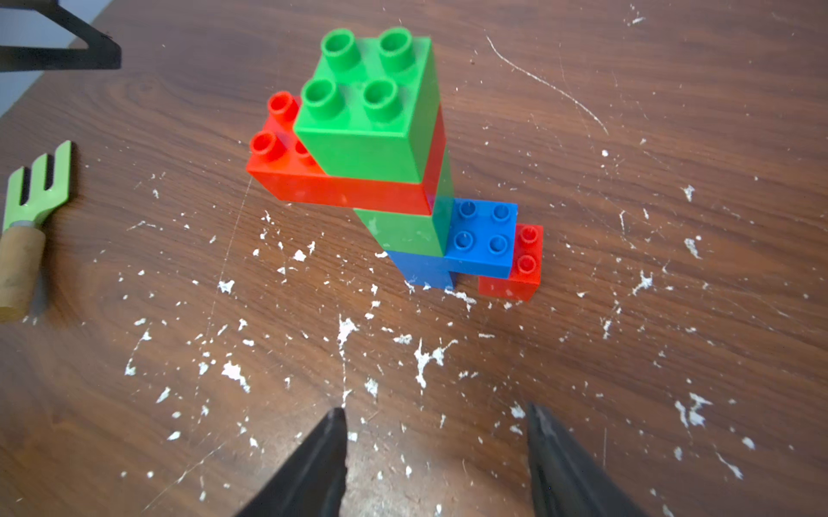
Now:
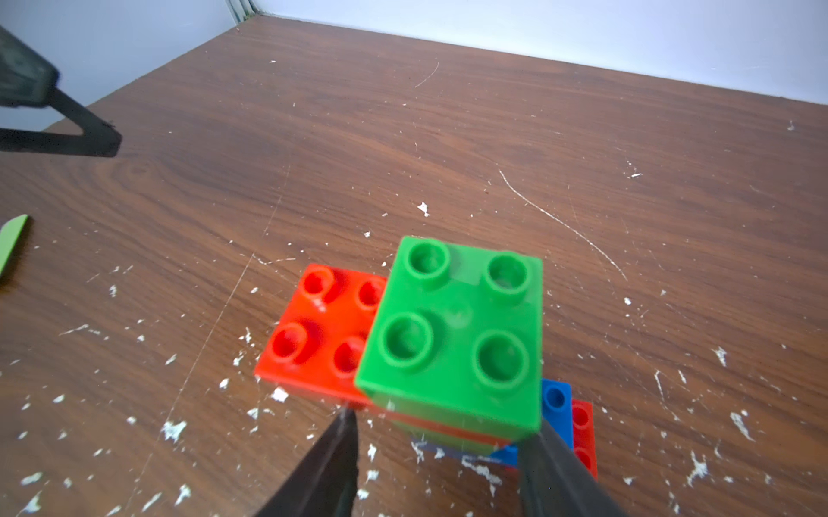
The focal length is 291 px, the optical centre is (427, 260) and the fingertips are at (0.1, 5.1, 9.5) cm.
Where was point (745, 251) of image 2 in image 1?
[743, 89]
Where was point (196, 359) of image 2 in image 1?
[232, 237]
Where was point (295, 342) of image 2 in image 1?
[268, 141]
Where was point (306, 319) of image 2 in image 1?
[276, 131]
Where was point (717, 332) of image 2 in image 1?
[691, 172]
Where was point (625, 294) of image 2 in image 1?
[603, 147]
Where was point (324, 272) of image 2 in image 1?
[286, 94]
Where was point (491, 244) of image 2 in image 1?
[475, 115]
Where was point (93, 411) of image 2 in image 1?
[167, 278]
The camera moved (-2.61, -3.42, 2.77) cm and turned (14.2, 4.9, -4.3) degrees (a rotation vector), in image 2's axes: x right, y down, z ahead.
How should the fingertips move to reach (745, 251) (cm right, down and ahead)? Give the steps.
Match in image 1: (743, 89)
Lens distortion: small
With the camera's turn undone = (743, 89) rotated by (-14.2, -4.9, 4.3) degrees = (676, 203)
Shift in x = 676 - 745 = -69 px
Pixels from centre = 676 - 427 = 249 px
Depth = (focal length * move right - pixels from centre * move ahead) / shift = (291 * (-2.61) - 249 * 2.77) / (-69) = (-759.51 - 689.73) / (-69) = -1449.24 / (-69) = 21.0 cm
Right of the camera = (x - centre x) * depth / focal length = (745 - 427) * 21.0 / 291 = 22.9 cm
Down from the camera = (y - centre y) * depth / focal length = (251 - 260) * 21.0 / 291 = -0.6 cm
Offset = (right, down, depth) - fingertips = (22.9, -0.6, 21.0) - (0.1, 5.1, 9.5) = (22.8, -5.7, 11.5) cm
Between the fingers? no
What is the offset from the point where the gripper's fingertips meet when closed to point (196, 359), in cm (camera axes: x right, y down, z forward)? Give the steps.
Match in image 1: (232, 237)
Lens distortion: small, but non-square pixels can throw off triangulation
Depth: about 19.2 cm
Right of the camera: about -15.3 cm
Down from the camera: about 6.1 cm
Offset = (right, down, depth) - fingertips = (-15.3, 6.1, 19.2) - (0.1, 5.1, 9.5) = (-15.4, 1.0, 9.7) cm
Between the fingers? no
